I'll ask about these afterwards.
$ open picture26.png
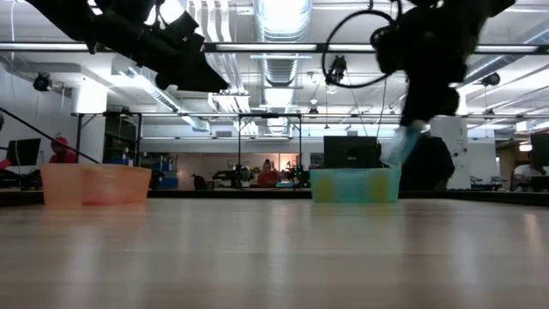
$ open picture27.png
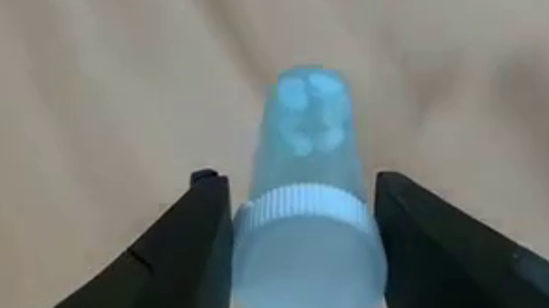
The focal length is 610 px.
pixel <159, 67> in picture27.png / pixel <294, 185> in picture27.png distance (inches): 5
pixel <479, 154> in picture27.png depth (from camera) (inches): 8
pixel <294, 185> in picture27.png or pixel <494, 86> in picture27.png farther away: pixel <494, 86> in picture27.png
